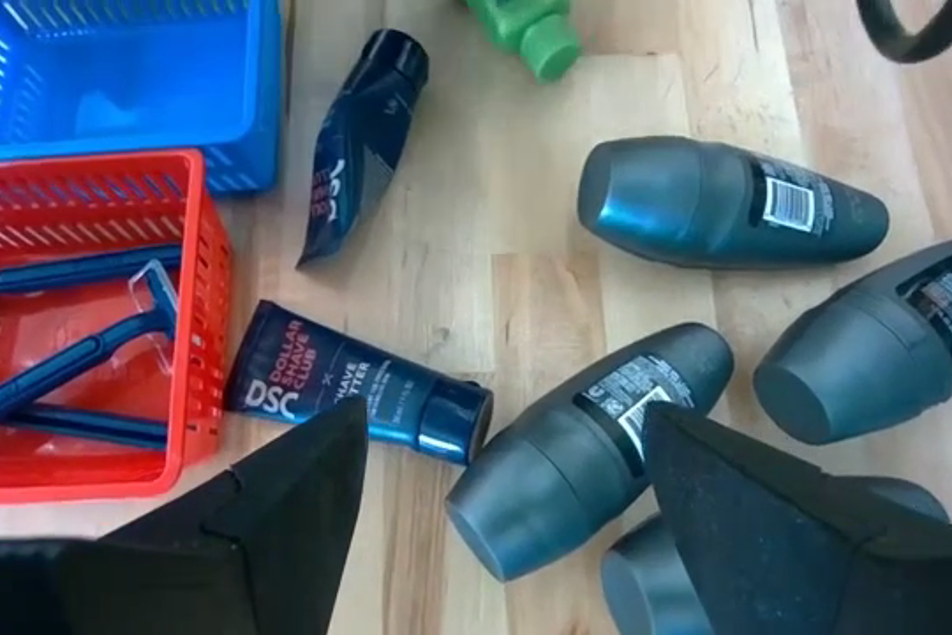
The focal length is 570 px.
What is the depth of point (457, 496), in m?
0.180
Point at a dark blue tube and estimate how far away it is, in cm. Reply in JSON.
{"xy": [349, 145], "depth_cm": 21.3}
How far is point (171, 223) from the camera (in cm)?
22.2
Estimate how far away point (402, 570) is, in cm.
20.5
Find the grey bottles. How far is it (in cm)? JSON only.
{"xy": [728, 201], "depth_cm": 19.3}
